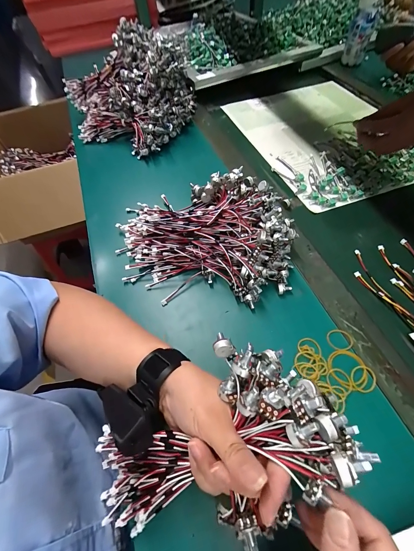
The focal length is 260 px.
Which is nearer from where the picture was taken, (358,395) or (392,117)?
(358,395)

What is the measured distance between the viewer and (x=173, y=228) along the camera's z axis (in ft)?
1.333

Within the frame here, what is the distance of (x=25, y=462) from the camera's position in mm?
197

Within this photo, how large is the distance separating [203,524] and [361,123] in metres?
0.611

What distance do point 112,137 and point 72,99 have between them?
0.146 m

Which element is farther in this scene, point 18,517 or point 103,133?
point 103,133

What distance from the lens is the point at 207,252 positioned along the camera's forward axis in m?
0.387

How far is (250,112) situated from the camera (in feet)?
2.230

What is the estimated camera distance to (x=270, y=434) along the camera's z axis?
0.193 m

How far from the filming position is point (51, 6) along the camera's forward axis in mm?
723

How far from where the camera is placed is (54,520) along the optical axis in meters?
0.197

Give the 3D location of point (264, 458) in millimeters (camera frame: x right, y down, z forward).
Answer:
(41, 132, 186)

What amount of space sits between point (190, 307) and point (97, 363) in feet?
0.480

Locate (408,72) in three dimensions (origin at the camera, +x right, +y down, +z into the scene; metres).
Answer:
(0.521, -0.526, 0.667)

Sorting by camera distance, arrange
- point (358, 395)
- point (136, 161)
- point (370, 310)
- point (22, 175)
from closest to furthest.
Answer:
1. point (358, 395)
2. point (370, 310)
3. point (136, 161)
4. point (22, 175)

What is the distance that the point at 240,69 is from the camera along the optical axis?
0.688 m

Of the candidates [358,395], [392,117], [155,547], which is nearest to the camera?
[155,547]

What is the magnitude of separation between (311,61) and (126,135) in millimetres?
594

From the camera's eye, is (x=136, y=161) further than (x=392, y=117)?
Yes

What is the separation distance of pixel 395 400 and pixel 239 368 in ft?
0.742

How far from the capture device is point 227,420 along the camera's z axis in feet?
0.654

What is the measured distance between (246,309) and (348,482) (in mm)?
238

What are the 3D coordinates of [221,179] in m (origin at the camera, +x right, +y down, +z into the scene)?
(0.022, -0.151, 0.406)
